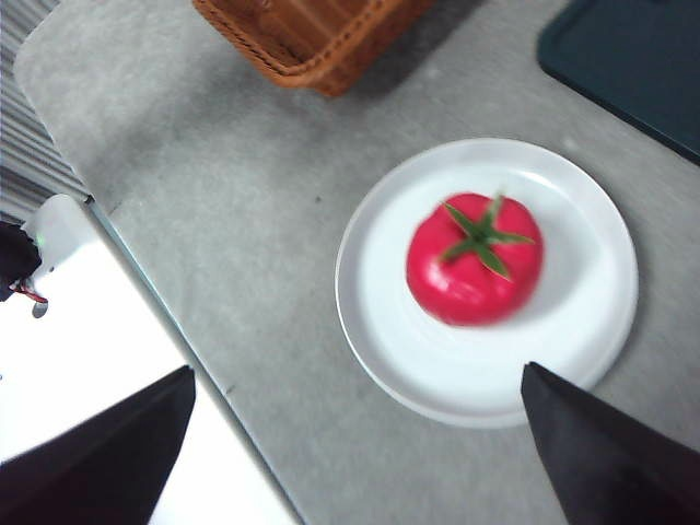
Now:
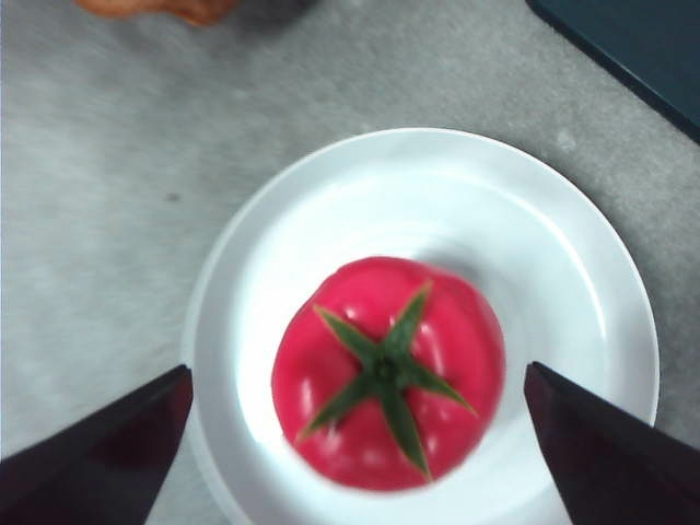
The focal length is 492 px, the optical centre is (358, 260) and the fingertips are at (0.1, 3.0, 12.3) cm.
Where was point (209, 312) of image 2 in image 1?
[347, 257]
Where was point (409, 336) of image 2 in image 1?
[493, 220]
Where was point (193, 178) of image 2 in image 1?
[330, 187]
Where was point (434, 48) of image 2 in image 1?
[482, 98]
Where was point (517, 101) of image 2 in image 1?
[538, 124]
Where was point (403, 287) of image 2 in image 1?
[486, 201]
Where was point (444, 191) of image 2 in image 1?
[493, 177]
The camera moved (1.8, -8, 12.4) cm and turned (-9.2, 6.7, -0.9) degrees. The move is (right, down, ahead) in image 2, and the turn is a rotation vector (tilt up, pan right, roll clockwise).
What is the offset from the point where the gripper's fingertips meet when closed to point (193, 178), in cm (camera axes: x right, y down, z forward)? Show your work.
Same point in image 1: (330, 187)
Lens distortion: small
With the camera's turn undone = (330, 187) rotated by (9.2, -6.7, 0.9) degrees = (271, 101)
Parallax in x = 271 - 193 = 78 px
Pixels from centre = 271 - 358 = -87 px
Depth = (focal length * move right - pixels from centre * move ahead) / parallax = (492 * 1.8 - (-87) * 12.4) / 78 = (885.6 - (-1078.8)) / 78 = 1964.4 / 78 = 25.2 cm
Right of the camera = (x - centre x) * depth / focal length = (193 - 358) * 25.2 / 492 = -8.5 cm
Down from the camera = (y - centre y) * depth / focal length = (178 - 260) * 25.2 / 492 = -4.2 cm
From the fingertips = (right, down, depth) - fingertips = (-8.5, -4.2, 25.2) - (0.1, 3.0, 12.3) = (-8.6, -7.2, 12.9) cm
If I closed now, would that point be between the fingertips? no
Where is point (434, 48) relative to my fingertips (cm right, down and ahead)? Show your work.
Same point in image 1: (482, 98)
Lens distortion: small
With the camera's turn undone = (482, 98) rotated by (9.2, -6.7, 0.9) degrees = (432, 11)
Parallax in y = 11 - 48 = -37 px
Pixels from centre = 11 - 260 = -249 px
Depth = (focal length * move down - pixels from centre * move ahead) / parallax = (492 * (-8) - (-249) * 12.4) / (-37) = (-3936 - (-3087.6)) / (-37) = -848.4 / (-37) = 22.9 cm
Right of the camera = (x - centre x) * depth / focal length = (434 - 358) * 22.9 / 492 = 3.5 cm
Down from the camera = (y - centre y) * depth / focal length = (48 - 260) * 22.9 / 492 = -9.9 cm
From the fingertips = (right, down, depth) - fingertips = (3.5, -9.9, 22.9) - (0.1, 3.0, 12.3) = (3.4, -12.9, 10.6) cm
If I closed now, would that point be between the fingertips? no
